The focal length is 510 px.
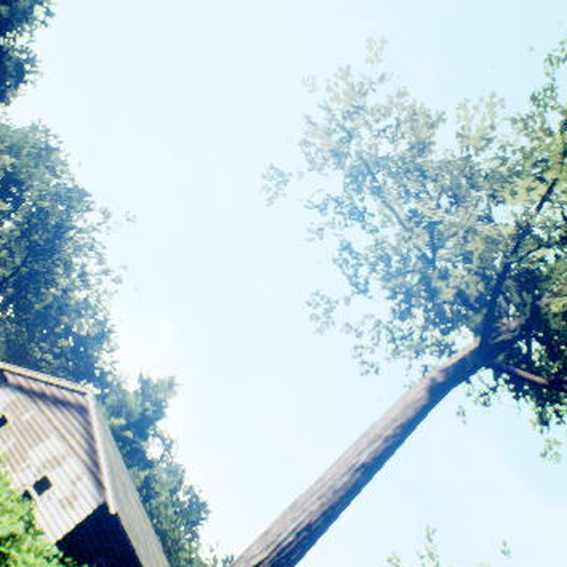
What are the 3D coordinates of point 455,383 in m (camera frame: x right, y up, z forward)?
(3.05, -1.71, 9.98)

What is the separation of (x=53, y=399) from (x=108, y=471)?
644 cm

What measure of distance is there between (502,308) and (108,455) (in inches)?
608

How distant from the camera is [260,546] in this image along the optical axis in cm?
757

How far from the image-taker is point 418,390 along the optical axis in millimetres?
9821

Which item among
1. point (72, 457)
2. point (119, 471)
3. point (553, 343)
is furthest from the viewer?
point (119, 471)

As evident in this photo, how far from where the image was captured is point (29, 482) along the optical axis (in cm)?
2034

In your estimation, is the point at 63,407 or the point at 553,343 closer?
the point at 553,343

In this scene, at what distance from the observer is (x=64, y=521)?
18775 millimetres

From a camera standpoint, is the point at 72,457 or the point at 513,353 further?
the point at 72,457

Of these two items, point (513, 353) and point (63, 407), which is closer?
point (513, 353)

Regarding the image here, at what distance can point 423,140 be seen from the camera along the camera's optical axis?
635 inches

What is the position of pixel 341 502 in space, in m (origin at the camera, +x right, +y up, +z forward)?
(0.81, -3.16, 8.29)

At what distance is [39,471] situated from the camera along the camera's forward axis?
68.0 ft

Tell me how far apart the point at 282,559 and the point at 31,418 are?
19.5 m

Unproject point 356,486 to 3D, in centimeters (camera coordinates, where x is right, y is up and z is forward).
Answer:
(105, -300, 850)

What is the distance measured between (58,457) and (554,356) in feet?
59.9

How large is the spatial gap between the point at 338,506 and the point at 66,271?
5199cm

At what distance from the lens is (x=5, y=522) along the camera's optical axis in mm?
5049

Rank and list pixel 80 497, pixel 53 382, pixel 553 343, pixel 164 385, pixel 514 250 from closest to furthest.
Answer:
1. pixel 514 250
2. pixel 553 343
3. pixel 80 497
4. pixel 53 382
5. pixel 164 385

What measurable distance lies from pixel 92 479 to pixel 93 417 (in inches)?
106

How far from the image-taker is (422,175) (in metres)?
14.6

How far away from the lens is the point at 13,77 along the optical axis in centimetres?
5828
